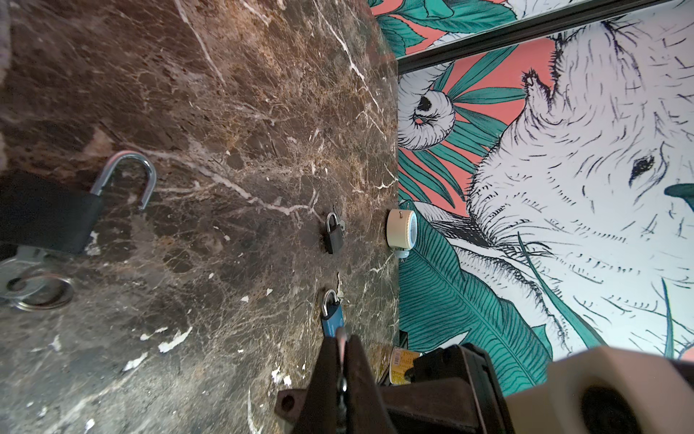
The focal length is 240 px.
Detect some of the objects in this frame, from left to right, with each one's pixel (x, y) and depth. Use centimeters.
- blue padlock: [332, 318]; 31.6 cm
- black padlock: [334, 236]; 32.7 cm

